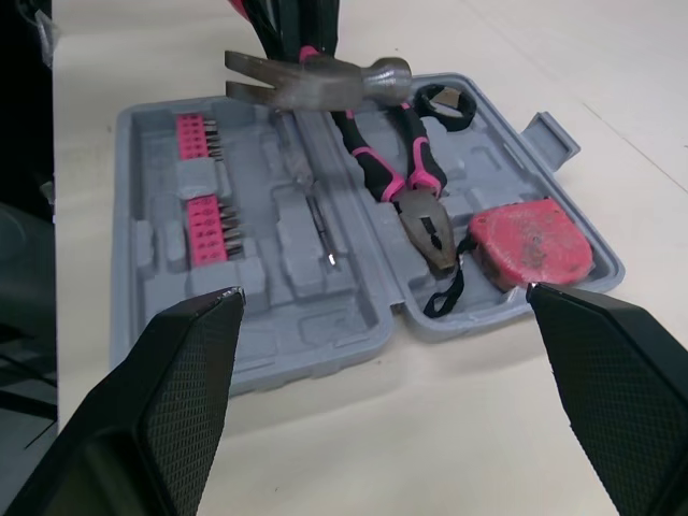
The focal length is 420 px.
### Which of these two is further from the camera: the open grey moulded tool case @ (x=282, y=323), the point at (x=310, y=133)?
The point at (x=310, y=133).

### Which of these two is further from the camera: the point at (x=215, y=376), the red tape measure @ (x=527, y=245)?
The red tape measure @ (x=527, y=245).

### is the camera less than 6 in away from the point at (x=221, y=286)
No.

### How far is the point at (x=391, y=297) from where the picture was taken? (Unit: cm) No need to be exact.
20 cm.

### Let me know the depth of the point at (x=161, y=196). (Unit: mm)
237 mm.

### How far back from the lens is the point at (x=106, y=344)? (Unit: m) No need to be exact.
0.19 m.

